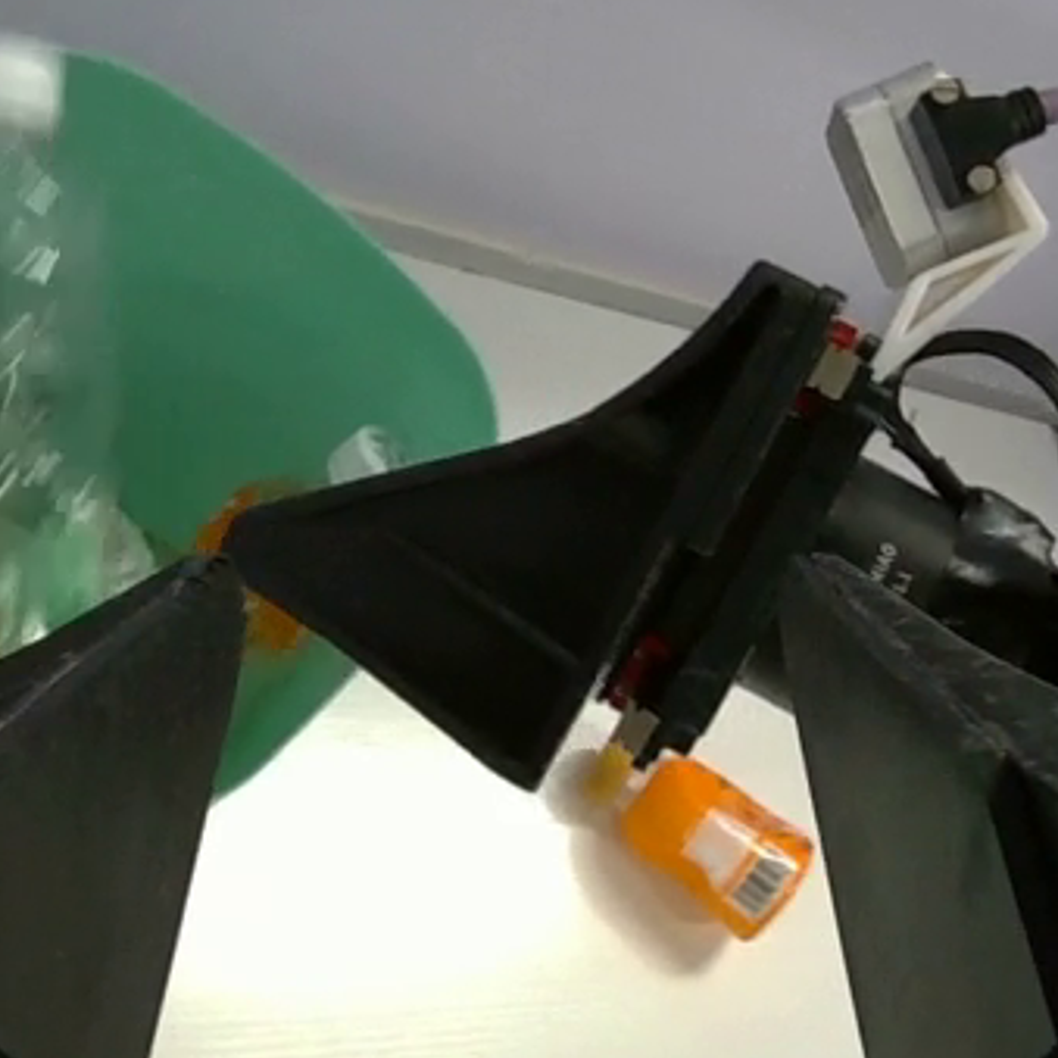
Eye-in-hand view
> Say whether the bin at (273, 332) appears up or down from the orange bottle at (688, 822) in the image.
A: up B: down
A
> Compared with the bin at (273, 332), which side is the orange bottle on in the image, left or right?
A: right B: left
A
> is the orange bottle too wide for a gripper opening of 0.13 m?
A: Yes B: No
B
